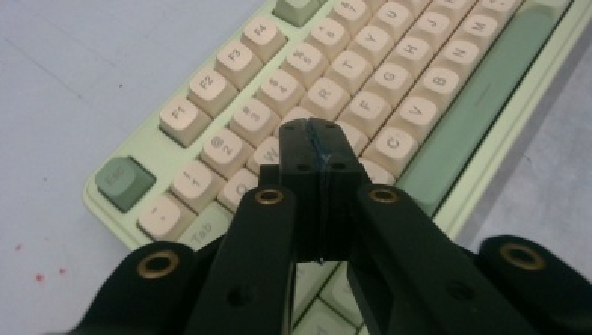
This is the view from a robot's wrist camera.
Prompt: How much further from the camera does the spot at x=145, y=160 appear to be than the spot at x=402, y=202, in centimetres? Tell me briefly.
Response: The spot at x=145, y=160 is 7.0 cm farther back.

Prompt: How far into the scene is the spot at x=367, y=144, counting from the camera, in centimetres? Tell me briefly.
Response: Approximately 14.0 cm.

Prompt: depth of the spot at x=254, y=174
Answer in centimetres. Tell me briefly.
Response: Estimated at 13.5 cm.

Prompt: Could you work out the distance between the spot at x=471, y=56 and the spot at x=254, y=174, in centimetres? Tell me briefly.
Response: Just about 11.0 cm.

